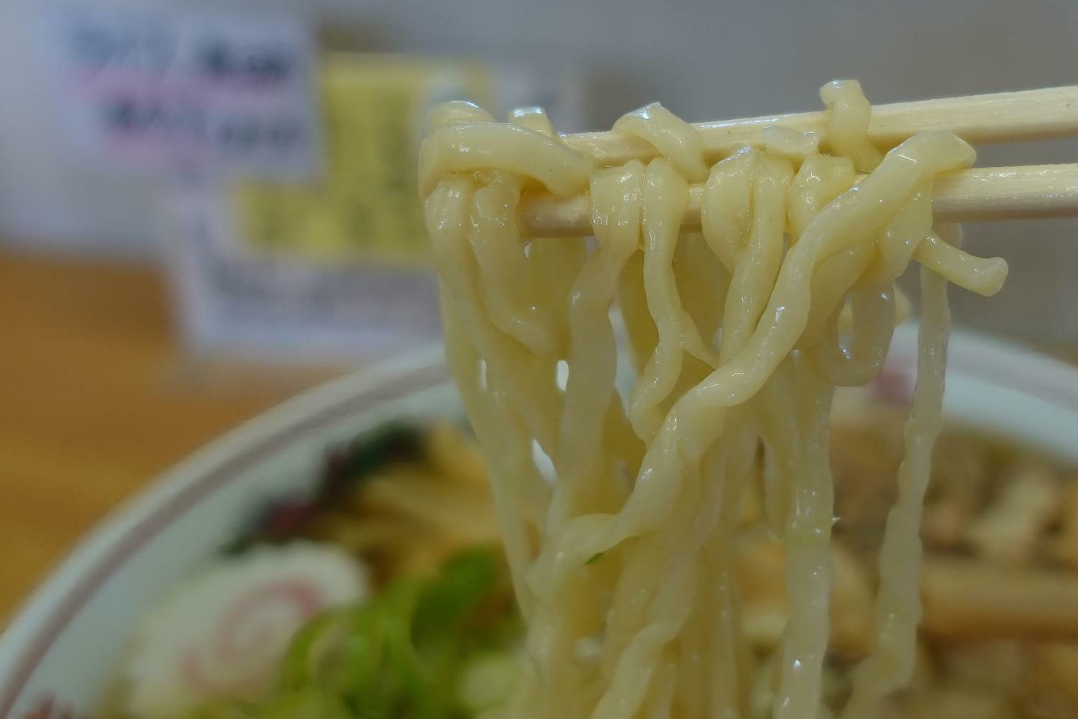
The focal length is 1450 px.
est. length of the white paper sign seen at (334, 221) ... 200 mm.
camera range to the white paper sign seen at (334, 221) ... 669 mm.
